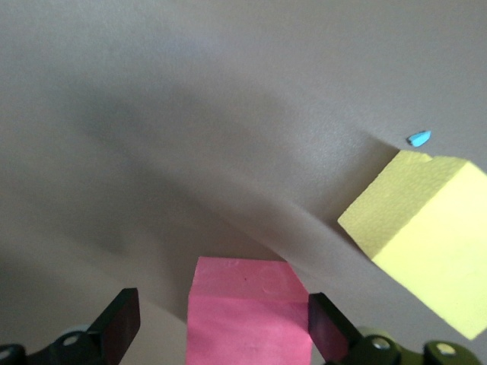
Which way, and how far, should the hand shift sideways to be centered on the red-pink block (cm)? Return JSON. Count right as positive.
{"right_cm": 1.2}
